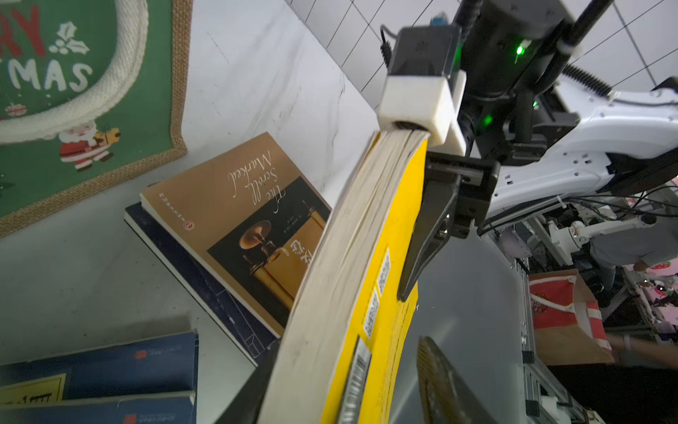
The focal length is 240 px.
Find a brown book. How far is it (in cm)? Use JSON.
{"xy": [239, 205], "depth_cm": 23.6}
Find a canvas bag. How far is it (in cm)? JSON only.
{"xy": [73, 92], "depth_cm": 16.7}
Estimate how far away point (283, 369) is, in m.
0.065
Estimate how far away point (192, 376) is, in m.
0.212
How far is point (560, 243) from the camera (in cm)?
106.8
